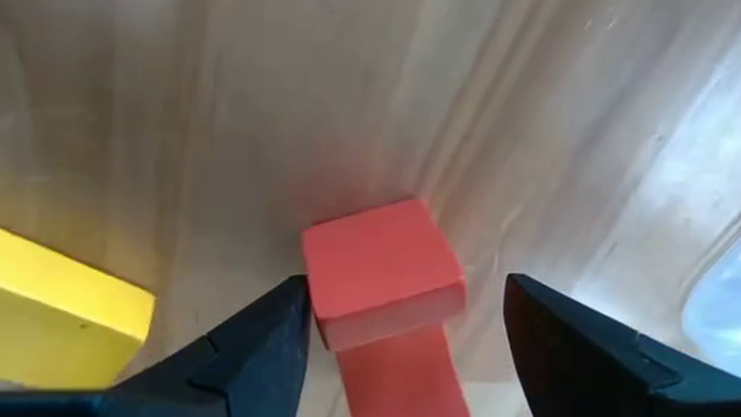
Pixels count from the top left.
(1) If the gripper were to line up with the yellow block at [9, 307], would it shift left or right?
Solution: left
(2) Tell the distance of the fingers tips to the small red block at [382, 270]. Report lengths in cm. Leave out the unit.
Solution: 1.5
